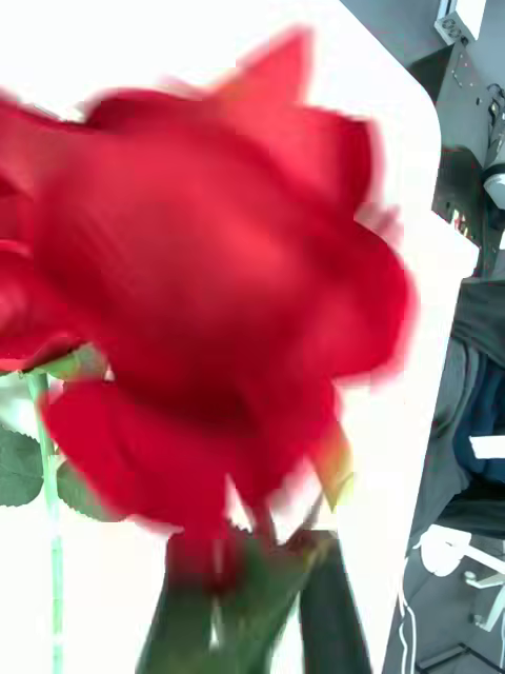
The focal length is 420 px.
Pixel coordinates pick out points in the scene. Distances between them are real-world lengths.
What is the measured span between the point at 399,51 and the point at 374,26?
0.494ft

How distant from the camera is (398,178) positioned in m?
0.353

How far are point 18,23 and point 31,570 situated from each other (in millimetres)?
251

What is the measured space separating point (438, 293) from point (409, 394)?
0.350ft

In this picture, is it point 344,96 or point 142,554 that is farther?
point 344,96

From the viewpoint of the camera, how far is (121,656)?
0.756 feet

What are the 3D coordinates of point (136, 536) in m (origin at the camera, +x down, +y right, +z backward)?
(0.111, -0.062, -0.229)

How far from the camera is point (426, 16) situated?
5.122 ft

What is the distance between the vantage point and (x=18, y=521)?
19.4 centimetres

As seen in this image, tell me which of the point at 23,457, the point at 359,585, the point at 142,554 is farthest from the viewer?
the point at 359,585

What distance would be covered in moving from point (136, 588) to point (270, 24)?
0.349 meters

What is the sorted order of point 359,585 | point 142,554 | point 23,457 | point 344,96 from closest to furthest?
point 23,457
point 142,554
point 344,96
point 359,585

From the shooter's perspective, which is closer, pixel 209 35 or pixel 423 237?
pixel 209 35

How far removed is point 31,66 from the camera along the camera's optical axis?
0.600ft

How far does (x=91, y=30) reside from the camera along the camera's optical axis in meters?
0.196

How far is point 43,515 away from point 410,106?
0.404m

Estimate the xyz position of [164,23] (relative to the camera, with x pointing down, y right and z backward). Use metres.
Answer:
(-0.167, -0.044, -0.217)

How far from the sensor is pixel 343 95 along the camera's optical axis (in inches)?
11.91

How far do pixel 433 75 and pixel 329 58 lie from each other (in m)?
1.462

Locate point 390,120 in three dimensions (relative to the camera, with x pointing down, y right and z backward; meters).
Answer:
(-0.180, 0.119, -0.338)

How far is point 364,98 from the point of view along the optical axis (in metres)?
0.317

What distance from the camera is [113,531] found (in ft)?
0.725

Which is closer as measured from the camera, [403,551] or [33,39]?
[33,39]
